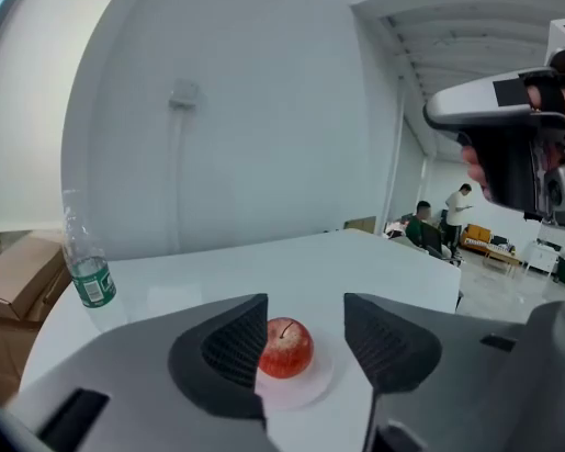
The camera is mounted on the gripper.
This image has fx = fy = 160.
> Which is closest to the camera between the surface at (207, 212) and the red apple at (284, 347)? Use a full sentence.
Of the surface at (207, 212) and the red apple at (284, 347), the camera is closer to the red apple at (284, 347).
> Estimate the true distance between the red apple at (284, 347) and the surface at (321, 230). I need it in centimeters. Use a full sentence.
A straight line from the red apple at (284, 347) to the surface at (321, 230) would be 93.0 cm long.
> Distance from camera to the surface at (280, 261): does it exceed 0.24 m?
yes
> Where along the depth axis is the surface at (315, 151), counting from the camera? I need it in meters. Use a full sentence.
From where the picture was taken, the surface at (315, 151) is about 0.825 m away.
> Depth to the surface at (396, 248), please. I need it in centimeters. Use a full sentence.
Measured from the camera, the surface at (396, 248) is 65.1 cm away.
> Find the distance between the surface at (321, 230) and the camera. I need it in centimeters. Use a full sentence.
From the lens, the surface at (321, 230) is about 105.9 cm away.
